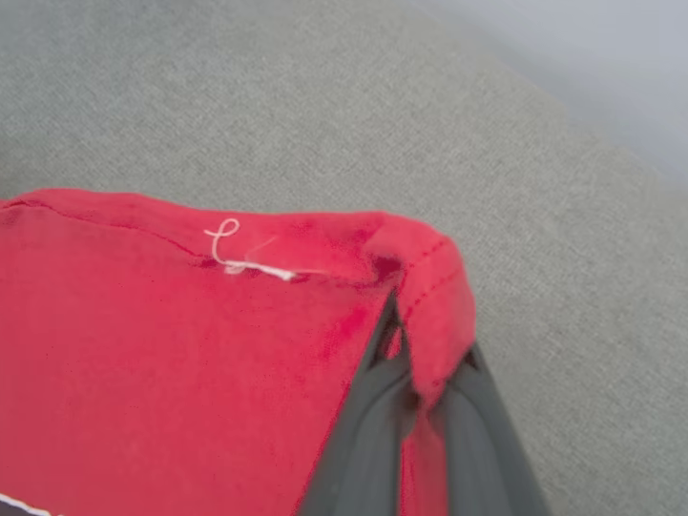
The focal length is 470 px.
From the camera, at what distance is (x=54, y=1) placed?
35.5 centimetres

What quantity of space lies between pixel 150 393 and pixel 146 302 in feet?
0.15

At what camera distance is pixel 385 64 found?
0.33 m

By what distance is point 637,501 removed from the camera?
212 millimetres

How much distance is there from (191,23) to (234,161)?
0.401 feet

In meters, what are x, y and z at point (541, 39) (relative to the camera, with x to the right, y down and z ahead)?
(0.195, -0.219, 0.446)

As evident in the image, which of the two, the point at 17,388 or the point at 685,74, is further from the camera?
the point at 685,74

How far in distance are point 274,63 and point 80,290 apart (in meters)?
0.18

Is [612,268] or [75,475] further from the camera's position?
[612,268]

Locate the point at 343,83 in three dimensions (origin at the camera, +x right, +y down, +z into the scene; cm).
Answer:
(0.0, -11.8, 32.1)

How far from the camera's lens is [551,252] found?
10.47 inches

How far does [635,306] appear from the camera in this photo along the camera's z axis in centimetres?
25.2

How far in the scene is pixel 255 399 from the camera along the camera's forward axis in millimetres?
222

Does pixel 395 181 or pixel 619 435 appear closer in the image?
pixel 619 435

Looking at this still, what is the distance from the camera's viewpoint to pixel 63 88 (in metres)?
0.32

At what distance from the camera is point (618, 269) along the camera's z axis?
10.33 inches

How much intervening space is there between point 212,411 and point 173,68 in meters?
0.22

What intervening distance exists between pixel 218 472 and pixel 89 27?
30.6 cm

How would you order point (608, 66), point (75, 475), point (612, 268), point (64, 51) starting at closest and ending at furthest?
point (75, 475) → point (612, 268) → point (64, 51) → point (608, 66)

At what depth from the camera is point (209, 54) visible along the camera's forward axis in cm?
33.1

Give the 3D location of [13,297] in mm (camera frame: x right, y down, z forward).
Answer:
(-164, 20, 256)

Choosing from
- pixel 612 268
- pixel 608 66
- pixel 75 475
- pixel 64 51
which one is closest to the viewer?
pixel 75 475

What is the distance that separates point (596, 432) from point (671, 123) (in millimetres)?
332
